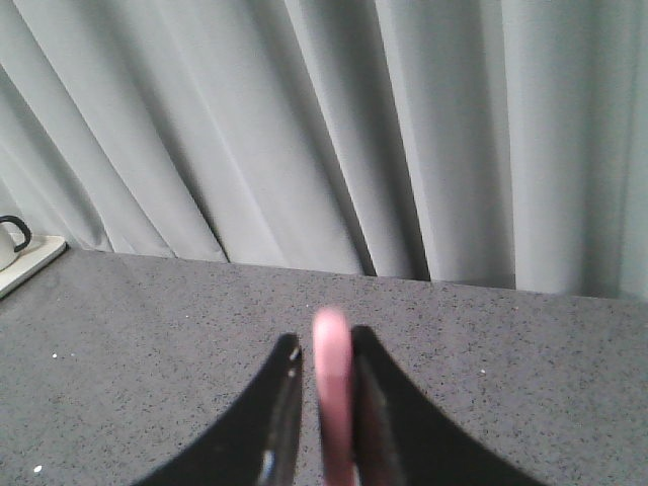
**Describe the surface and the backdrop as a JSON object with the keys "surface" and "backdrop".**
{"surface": "dark grey, speckled", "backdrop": "light grey, with vertical folds"}

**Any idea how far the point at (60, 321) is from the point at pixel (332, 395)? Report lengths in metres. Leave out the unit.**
0.656

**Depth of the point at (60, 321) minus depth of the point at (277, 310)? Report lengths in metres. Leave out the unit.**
0.107

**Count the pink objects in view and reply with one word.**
One

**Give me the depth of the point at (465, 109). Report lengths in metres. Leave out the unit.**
0.429

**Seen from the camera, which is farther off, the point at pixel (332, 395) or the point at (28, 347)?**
point at (28, 347)

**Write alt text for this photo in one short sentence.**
A blurry pink object in front of a speckled grey surface, with a pale grey folded backdrop behind.

